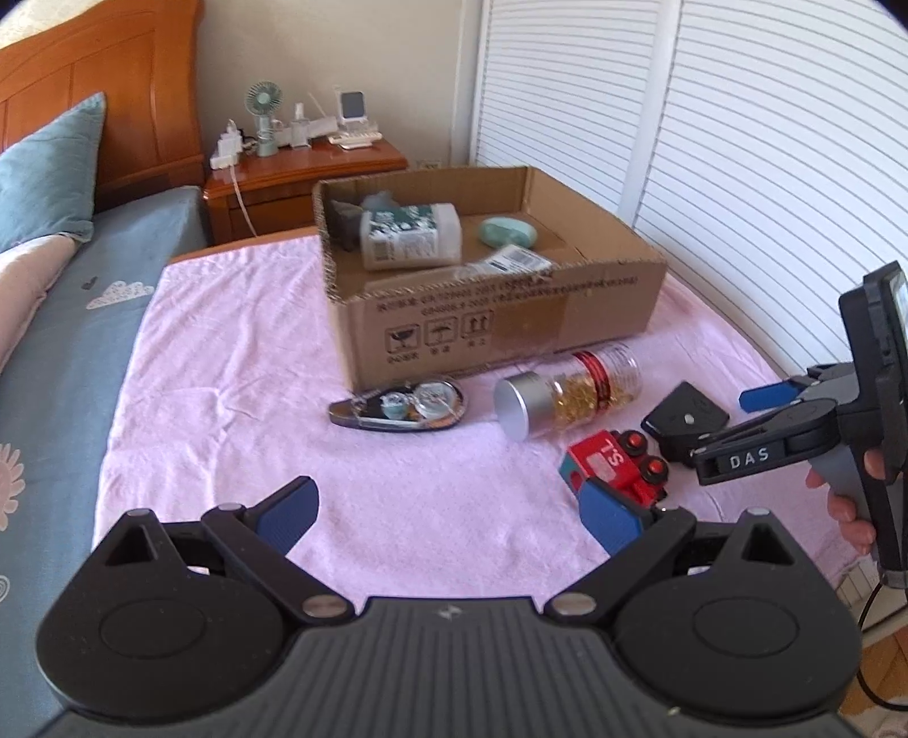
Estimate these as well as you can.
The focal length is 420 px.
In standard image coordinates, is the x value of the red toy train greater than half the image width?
yes
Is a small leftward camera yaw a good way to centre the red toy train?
no
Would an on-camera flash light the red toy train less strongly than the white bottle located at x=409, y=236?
no
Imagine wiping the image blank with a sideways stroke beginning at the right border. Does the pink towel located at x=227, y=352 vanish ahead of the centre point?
no
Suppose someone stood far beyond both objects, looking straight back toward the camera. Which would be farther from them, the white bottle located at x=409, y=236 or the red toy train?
the red toy train
